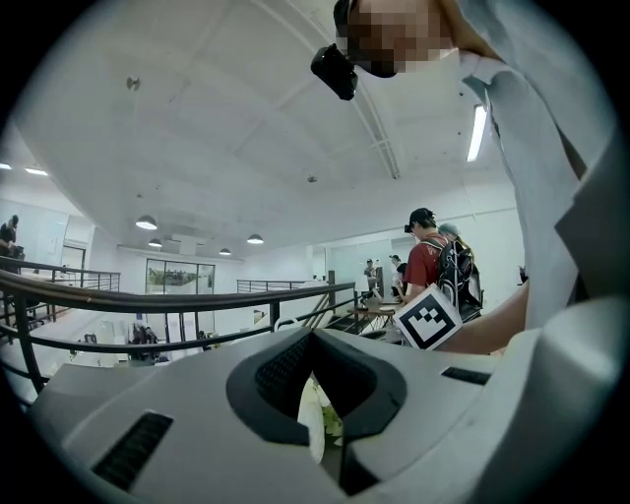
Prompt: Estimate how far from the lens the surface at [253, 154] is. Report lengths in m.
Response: approx. 2.62 metres

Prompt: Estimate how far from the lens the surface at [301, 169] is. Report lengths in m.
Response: approx. 3.21 metres

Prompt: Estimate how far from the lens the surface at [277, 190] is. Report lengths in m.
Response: approx. 3.94 metres

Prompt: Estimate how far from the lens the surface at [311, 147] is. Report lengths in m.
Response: approx. 2.54 metres

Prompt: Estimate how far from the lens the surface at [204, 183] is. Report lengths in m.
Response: approx. 3.19 metres

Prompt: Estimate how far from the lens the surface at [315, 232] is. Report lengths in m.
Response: approx. 4.33 metres

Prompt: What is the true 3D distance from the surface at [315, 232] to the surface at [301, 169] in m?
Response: approx. 1.79 metres

